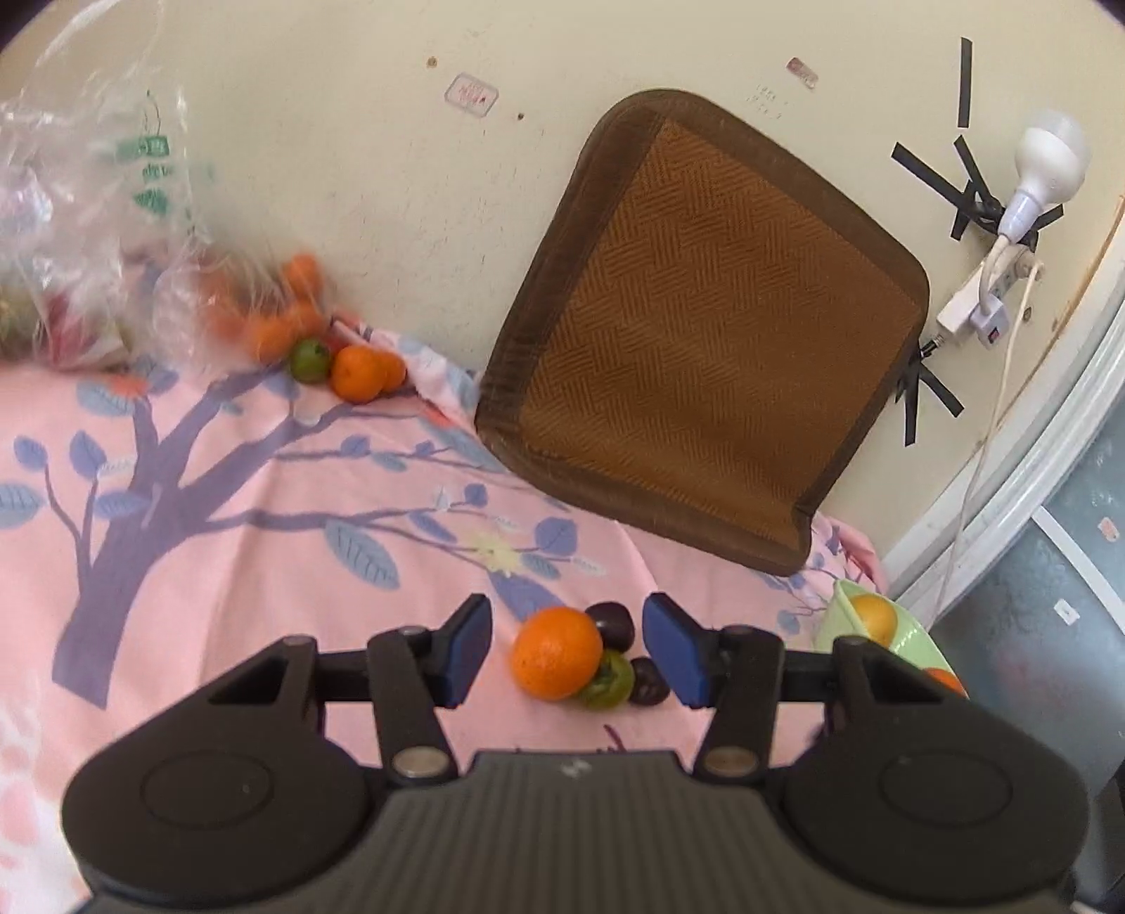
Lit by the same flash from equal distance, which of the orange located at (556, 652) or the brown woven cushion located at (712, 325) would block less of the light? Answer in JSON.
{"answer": "the orange"}
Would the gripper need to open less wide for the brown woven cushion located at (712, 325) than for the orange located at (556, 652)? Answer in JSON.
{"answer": "no"}
